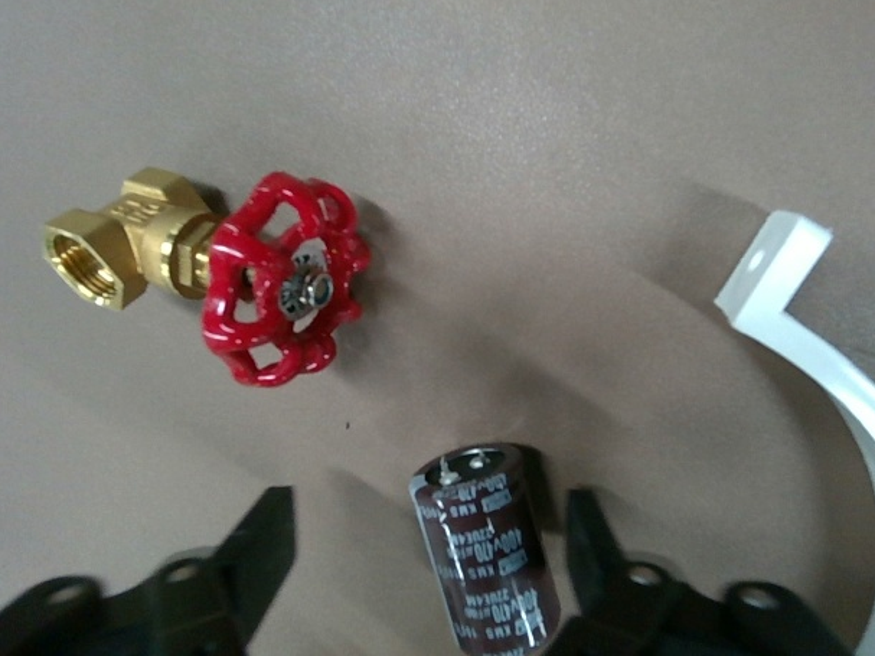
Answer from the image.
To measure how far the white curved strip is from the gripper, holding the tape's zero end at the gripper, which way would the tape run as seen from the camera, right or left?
right
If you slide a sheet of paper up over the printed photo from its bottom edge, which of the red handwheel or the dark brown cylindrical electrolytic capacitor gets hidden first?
the dark brown cylindrical electrolytic capacitor
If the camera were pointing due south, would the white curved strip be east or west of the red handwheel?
west
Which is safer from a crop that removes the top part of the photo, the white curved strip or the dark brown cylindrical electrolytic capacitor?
the dark brown cylindrical electrolytic capacitor
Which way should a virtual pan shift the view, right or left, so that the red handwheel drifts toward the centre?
left
